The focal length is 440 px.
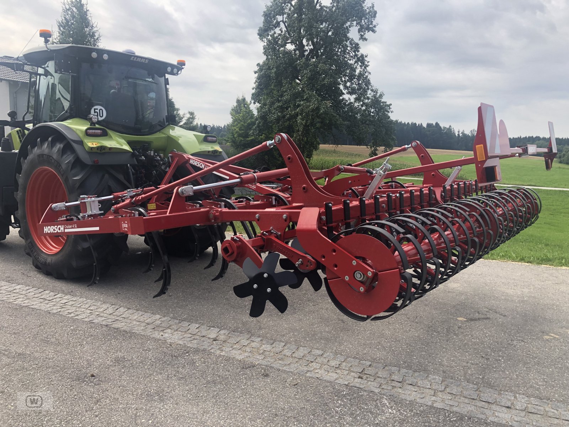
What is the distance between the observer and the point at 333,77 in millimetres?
19859

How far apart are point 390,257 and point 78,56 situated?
13.5 feet

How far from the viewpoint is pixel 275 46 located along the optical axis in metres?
21.9

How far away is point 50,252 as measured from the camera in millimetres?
4984

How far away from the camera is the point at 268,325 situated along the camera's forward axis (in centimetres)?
356

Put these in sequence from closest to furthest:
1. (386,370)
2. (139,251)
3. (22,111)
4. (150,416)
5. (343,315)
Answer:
(150,416) < (386,370) < (343,315) < (139,251) < (22,111)

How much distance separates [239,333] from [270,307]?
0.55 meters

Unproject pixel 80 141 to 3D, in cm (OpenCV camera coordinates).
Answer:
(-206, -73, 444)

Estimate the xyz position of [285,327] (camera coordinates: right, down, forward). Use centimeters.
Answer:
(1, 91, 354)

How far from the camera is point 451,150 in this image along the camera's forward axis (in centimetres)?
838

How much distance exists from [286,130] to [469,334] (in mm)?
17749

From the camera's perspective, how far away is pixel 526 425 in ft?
7.65

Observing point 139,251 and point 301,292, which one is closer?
point 301,292

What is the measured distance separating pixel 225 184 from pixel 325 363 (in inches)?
62.4

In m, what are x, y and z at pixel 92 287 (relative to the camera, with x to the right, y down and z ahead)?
(-1.99, 0.77, 4.58)

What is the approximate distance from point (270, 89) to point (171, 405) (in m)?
20.3

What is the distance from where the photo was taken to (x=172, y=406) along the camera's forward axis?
8.20 feet

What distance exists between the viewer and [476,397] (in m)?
2.57

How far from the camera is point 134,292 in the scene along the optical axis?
443 cm

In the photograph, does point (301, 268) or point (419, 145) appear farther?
point (419, 145)

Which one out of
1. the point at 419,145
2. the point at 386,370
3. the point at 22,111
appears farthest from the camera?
the point at 22,111

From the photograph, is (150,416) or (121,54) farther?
(121,54)

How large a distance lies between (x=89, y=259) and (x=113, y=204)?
0.62m
